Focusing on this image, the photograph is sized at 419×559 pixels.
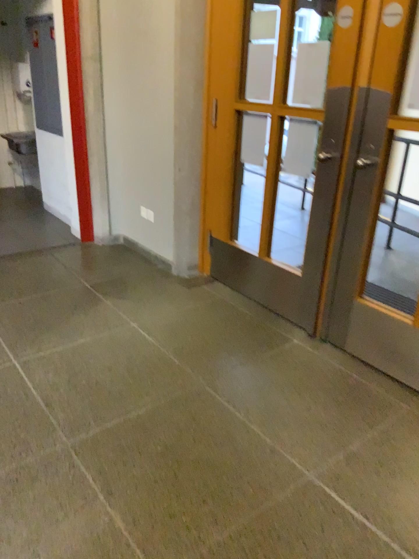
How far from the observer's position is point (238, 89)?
2812 mm

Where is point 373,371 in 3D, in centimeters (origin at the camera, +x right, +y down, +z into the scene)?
(85, 50, 240)

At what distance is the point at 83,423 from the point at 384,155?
1.79m

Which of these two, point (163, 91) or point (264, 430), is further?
point (163, 91)

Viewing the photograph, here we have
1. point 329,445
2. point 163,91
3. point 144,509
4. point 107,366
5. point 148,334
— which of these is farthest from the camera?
point 163,91

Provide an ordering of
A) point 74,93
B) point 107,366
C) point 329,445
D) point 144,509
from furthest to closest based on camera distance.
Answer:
point 74,93 > point 107,366 > point 329,445 > point 144,509

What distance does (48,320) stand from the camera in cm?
275

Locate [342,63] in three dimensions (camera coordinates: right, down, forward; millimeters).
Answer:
(628, -984, 2178)

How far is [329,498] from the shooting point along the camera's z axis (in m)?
1.66

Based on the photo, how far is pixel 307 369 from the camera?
94.5 inches

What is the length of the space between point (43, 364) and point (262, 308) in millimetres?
1377

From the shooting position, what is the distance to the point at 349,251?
2.36 meters

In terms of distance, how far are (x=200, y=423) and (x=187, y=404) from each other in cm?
14

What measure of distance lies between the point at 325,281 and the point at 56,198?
3.11 metres

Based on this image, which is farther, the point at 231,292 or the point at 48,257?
the point at 48,257

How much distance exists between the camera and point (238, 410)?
208 centimetres

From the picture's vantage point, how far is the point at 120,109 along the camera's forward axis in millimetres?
3674

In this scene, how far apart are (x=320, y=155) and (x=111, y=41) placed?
2.06 meters

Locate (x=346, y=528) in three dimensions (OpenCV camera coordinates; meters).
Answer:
(0.46, 0.85, 1.55)

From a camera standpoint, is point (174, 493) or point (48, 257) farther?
point (48, 257)

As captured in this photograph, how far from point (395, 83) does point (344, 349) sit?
1342 millimetres

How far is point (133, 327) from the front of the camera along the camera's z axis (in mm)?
2719

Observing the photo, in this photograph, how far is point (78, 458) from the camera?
5.87ft
